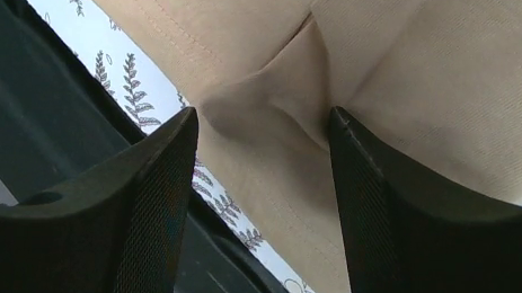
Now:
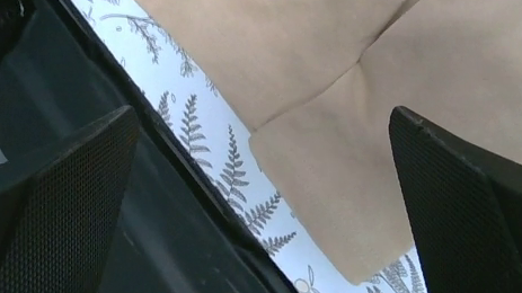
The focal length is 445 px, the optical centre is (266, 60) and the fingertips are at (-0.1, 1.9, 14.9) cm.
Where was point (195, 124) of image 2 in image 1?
[139, 91]
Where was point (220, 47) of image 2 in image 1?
out of view
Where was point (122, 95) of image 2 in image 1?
[58, 59]
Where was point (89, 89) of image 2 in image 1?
[26, 56]
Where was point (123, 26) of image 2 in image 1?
out of view
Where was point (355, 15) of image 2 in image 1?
out of view
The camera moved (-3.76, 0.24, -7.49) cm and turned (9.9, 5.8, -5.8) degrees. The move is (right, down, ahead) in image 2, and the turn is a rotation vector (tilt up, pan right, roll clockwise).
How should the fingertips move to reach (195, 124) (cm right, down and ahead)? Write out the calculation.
In image 1: (139, 91)
Lens distortion: small
With the camera's turn undone = (139, 91) rotated by (-9.9, -5.8, 5.8) degrees = (78, 156)
Shift in x = 78 - 195 = -117 px
Pixels from centre = 78 - 266 = -188 px
Depth = (focal length · move right - pixels from centre · move ahead) / shift = (445 · (-3.76) - (-188) · (-7.49)) / (-117) = (-1673.2 - 1408.12) / (-117) = -3081.32 / (-117) = 26.3 cm
Right of the camera = (x - centre x) · depth / focal length = (195 - 266) · 26.3 / 445 = -4.2 cm
Down from the camera = (y - centre y) · depth / focal length = (124 - 60) · 26.3 / 445 = 3.8 cm
From the fingertips = (right, down, depth) - fingertips = (-4.2, 3.8, 26.3) - (-0.1, 1.9, 14.9) = (-4.1, 1.9, 11.4) cm
Would closing now pinch that exact spot? no
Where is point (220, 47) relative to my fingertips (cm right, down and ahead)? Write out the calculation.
In image 1: out of view, so can't triangulate
Estimated depth ≈ 25.1 cm
Right of the camera = (x - centre x) · depth / focal length = (220 - 266) · 25.1 / 445 = -2.6 cm
Down from the camera = (y - centre y) · depth / focal length = (47 - 60) · 25.1 / 445 = -0.7 cm
From the fingertips = (right, down, depth) - fingertips = (-2.6, -0.7, 25.1) - (-0.1, 1.9, 14.9) = (-2.5, -2.6, 10.2) cm
Would closing now pinch that exact spot? no
